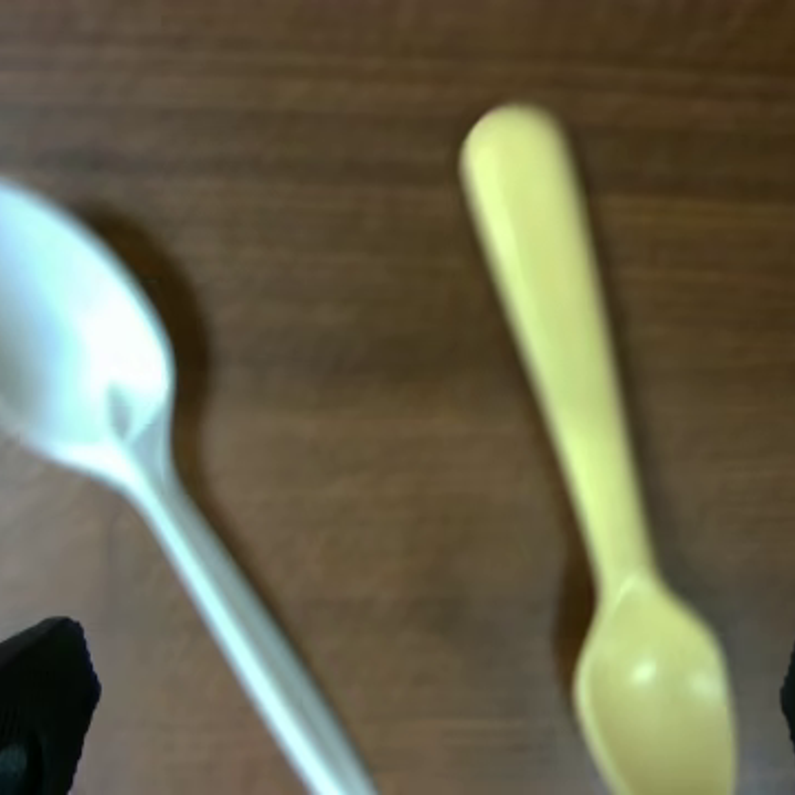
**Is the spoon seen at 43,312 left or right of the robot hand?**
Left.

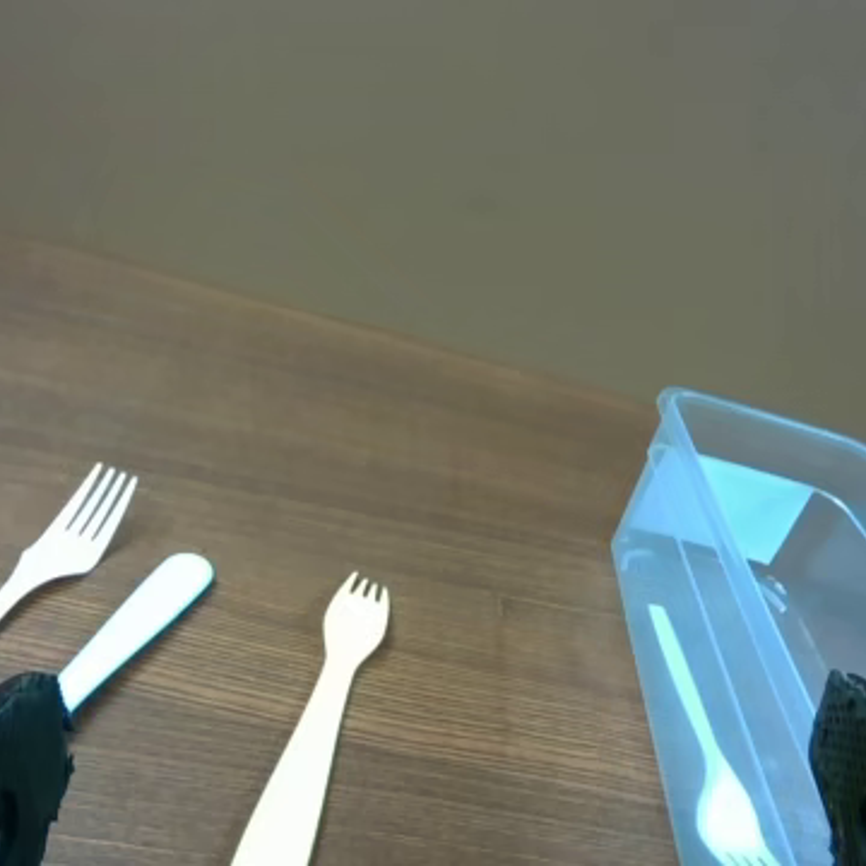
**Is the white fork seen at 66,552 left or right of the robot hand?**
Left.

